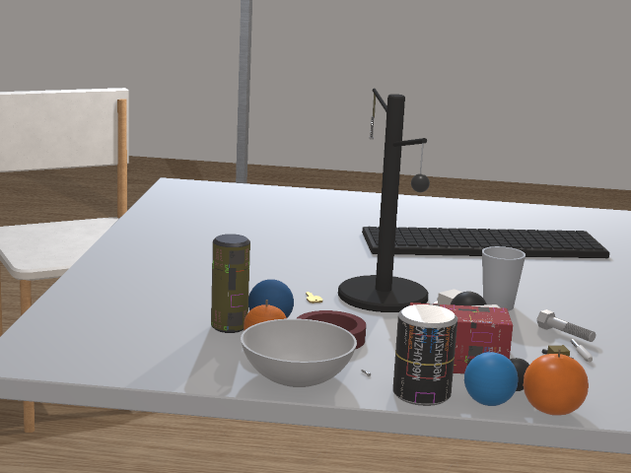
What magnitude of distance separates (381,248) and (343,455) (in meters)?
1.36

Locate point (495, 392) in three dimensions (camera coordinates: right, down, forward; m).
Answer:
(0.220, 0.191, 1.383)

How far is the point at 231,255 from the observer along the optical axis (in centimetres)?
157.3

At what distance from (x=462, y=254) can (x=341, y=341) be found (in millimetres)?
576

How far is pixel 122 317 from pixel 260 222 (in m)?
0.57

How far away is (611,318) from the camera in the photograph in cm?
174.2

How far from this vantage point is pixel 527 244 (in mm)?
2045

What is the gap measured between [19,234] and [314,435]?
1.00 meters

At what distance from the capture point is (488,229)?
6.999 ft

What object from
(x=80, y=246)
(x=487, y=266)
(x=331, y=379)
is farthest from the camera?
(x=80, y=246)

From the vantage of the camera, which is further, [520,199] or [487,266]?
[520,199]

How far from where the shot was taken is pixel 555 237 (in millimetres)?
2097

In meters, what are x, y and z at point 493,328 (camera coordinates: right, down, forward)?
(0.234, 0.121, 1.489)

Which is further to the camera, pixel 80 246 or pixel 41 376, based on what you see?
pixel 80 246

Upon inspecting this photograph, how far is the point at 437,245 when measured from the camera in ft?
6.62

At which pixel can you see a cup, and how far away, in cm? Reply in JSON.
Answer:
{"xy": [501, 275], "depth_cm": 172.7}

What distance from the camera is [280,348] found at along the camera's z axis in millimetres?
1517

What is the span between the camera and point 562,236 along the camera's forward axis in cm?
211.1
